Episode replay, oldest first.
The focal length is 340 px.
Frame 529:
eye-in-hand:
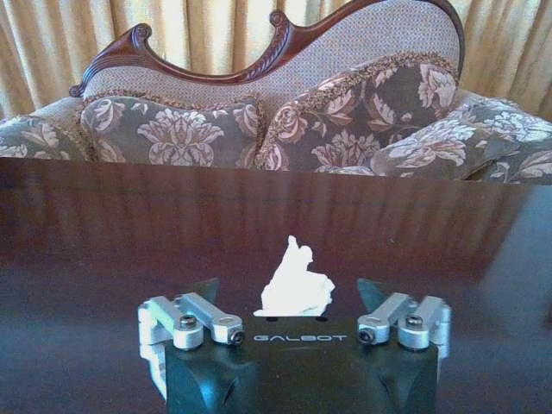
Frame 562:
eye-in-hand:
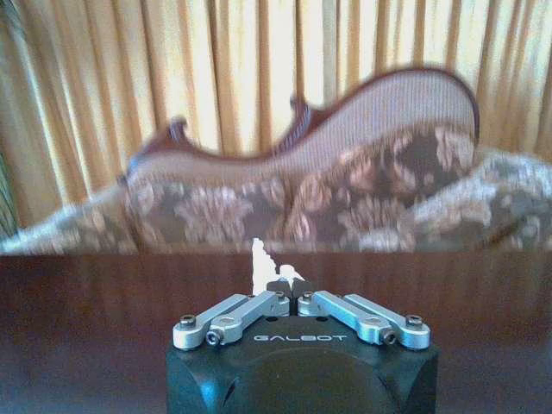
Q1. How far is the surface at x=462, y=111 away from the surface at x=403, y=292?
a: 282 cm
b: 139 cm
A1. b

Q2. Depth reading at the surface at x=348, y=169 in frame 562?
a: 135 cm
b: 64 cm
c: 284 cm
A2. a

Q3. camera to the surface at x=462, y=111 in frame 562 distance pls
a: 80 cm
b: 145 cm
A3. b

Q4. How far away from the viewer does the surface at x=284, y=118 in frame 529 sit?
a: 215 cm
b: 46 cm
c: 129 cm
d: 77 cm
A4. c

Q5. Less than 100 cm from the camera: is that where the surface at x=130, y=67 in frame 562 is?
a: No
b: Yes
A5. a

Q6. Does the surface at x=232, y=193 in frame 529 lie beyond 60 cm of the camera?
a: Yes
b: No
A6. b

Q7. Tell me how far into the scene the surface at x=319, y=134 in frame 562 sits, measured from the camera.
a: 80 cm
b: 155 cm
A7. b

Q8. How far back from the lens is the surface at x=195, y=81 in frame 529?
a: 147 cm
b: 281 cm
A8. a

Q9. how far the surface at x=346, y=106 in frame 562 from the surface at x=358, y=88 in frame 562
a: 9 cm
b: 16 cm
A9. a

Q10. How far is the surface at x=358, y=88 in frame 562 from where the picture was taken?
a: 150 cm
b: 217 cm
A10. a

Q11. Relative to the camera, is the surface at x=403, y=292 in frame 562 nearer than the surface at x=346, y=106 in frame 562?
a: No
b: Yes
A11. b

